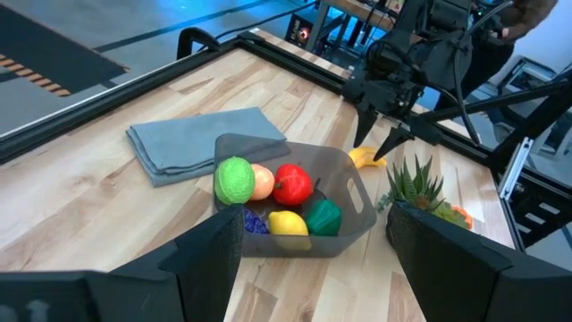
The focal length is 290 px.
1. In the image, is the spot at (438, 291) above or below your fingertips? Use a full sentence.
The spot at (438, 291) appears below the fingertips in the image.
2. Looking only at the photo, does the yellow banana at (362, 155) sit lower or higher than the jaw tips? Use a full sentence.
The yellow banana at (362, 155) is higher in the photo.
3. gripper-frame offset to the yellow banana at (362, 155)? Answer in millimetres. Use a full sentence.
Measured from the fingertips in the end effector's frame, the yellow banana at (362, 155) lies 125 millimetres right, 113 millimetres down and 417 millimetres forward.
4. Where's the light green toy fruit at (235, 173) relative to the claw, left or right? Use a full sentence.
To line up with the light green toy fruit at (235, 173), the gripper must shift left.
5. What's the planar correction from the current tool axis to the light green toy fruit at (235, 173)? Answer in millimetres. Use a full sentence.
To line the gripper up with the light green toy fruit at (235, 173) in its own frame, it should move 72 millimetres left and 69 millimetres down.
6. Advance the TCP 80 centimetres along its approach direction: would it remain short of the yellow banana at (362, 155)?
nope
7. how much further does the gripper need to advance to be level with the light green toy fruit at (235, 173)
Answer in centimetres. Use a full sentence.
Only counting the approach direction, the light green toy fruit at (235, 173) is forward of the fingertip plane by 21.3 centimetres.
